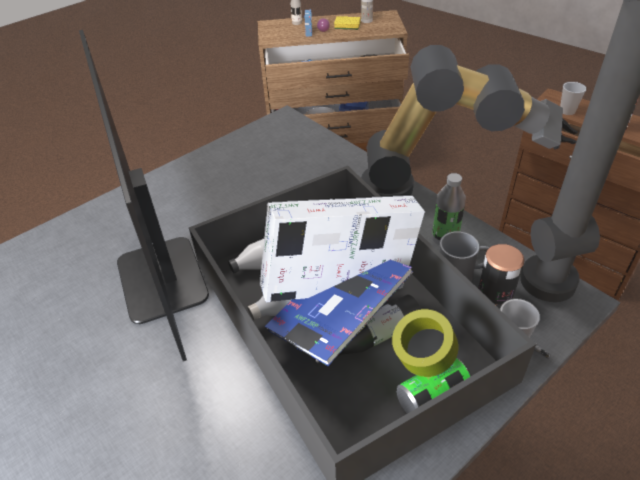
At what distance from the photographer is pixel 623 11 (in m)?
0.813

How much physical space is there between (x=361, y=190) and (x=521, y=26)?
3.304 meters

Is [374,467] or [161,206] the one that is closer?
[374,467]

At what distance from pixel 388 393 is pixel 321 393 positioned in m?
0.123

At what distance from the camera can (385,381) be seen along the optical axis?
106.3 cm

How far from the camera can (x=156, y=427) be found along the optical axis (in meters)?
1.018

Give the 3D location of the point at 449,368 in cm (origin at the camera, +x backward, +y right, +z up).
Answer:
(-100.2, 22.7, -22.5)

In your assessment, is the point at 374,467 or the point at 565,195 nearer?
the point at 374,467

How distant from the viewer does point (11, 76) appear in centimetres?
384.8

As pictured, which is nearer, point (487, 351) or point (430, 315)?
point (430, 315)

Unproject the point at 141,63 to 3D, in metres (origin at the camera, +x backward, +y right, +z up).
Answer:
(-3.911, -1.221, 1.207)

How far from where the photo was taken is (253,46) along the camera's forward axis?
13.225 feet

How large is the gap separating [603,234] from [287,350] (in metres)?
1.546

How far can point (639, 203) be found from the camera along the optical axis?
1.987m

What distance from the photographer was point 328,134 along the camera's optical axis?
165.8 cm

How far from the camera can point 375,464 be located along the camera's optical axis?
3.025 ft

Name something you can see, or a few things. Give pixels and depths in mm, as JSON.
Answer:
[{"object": "monitor", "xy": [133, 263], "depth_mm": 1299}, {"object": "box", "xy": [333, 242], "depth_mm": 1028}]

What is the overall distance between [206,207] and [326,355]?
0.627m
